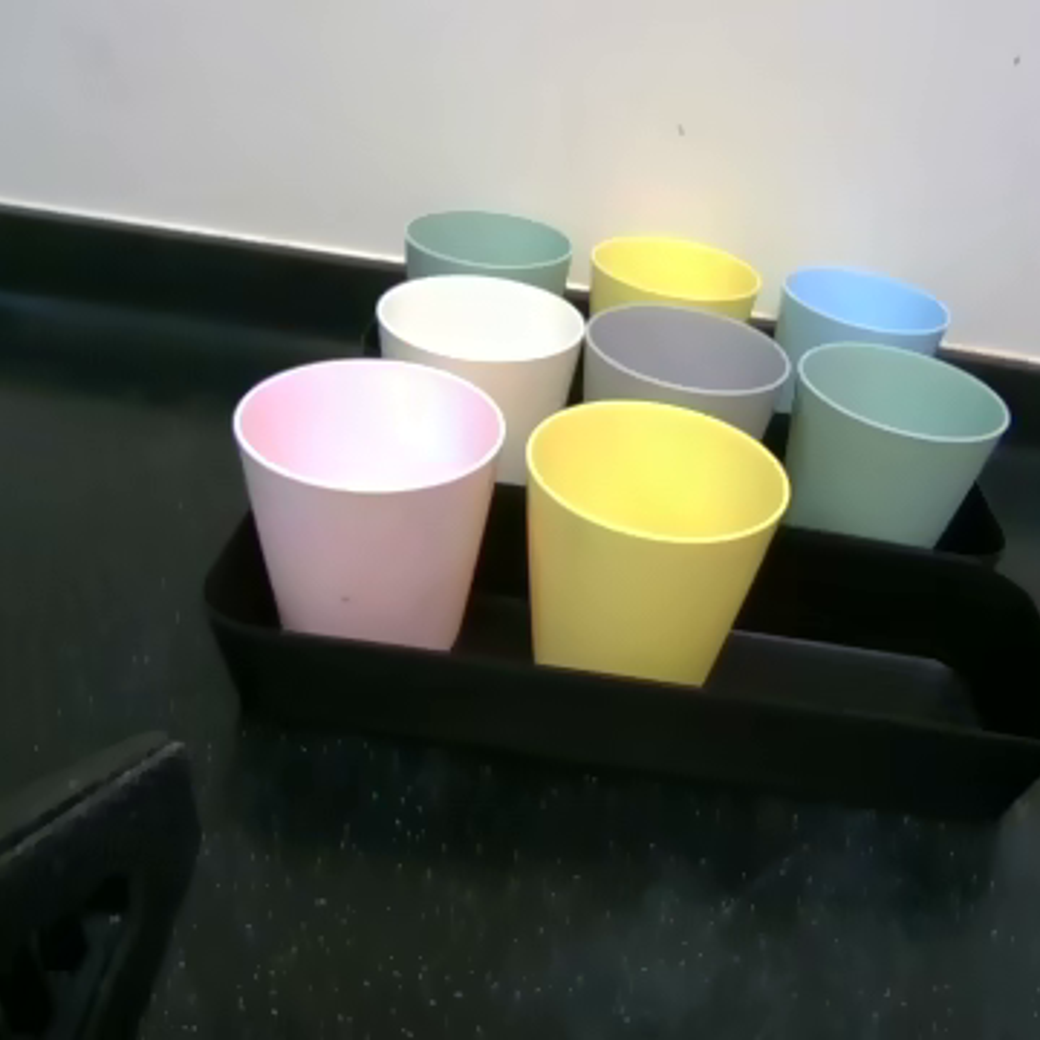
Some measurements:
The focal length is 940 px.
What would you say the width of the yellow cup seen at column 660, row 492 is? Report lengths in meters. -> 0.064 meters
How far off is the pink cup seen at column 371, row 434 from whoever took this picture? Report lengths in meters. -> 0.301 meters
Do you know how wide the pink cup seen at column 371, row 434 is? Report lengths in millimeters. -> 65 millimeters
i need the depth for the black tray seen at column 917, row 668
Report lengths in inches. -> 13.6 inches
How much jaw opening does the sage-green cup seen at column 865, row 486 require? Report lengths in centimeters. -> 6.7 centimeters
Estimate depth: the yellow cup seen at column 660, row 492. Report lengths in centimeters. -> 30.1 centimeters
